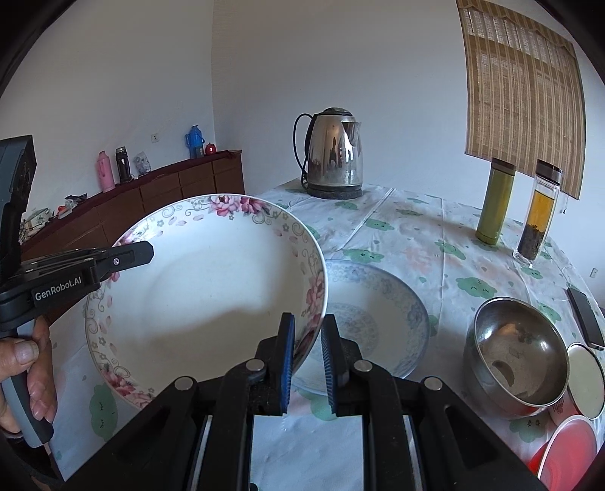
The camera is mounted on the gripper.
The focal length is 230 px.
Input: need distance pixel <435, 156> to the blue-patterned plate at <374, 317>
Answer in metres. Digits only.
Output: 1.67
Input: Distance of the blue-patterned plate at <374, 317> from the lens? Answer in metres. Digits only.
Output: 0.24
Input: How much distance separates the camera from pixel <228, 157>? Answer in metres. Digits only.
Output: 2.13
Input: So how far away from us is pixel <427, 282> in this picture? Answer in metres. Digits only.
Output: 0.29
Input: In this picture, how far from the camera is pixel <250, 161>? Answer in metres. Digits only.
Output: 2.27
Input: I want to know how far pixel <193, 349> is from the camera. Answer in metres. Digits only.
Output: 0.14
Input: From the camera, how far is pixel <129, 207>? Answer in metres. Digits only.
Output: 1.40
